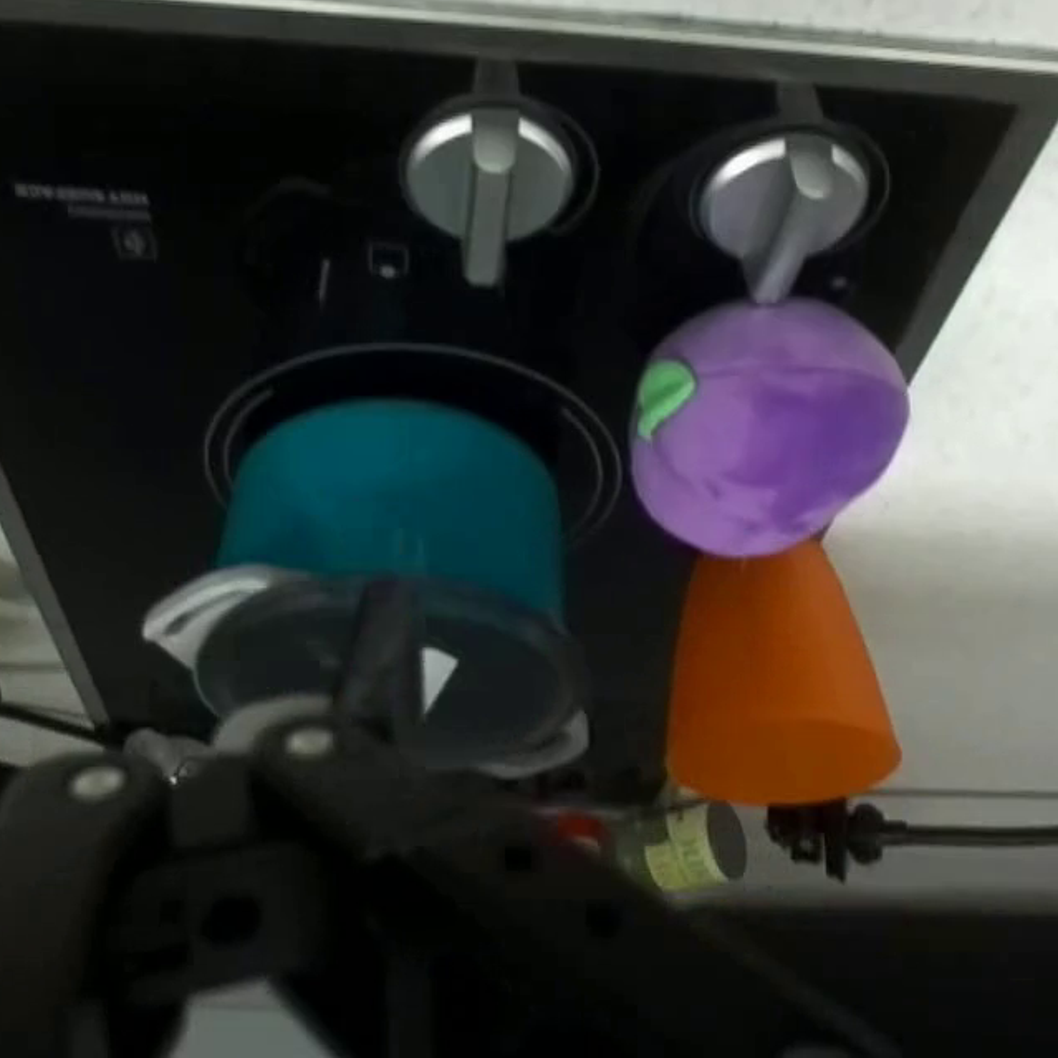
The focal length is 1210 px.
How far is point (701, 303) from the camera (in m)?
0.350
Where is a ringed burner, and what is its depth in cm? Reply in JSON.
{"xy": [414, 371], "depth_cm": 37.4}
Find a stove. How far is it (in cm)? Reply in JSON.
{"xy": [10, 282], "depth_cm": 34.8}
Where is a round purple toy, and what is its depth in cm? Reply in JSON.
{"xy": [769, 429], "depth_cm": 30.2}
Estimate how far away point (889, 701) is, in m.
0.572
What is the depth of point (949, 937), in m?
0.092
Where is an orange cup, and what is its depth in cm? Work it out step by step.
Location: (777, 678)
Endpoints: (671, 697), (873, 661)
Size in pixels = √((873 - 671)² + (697 - 661)²) = 205 px
Physical size ≈ 7.0 cm
Depth = focal length × physical size / size in pixels = 1210 × 7.0 / 205 = 41.3 cm
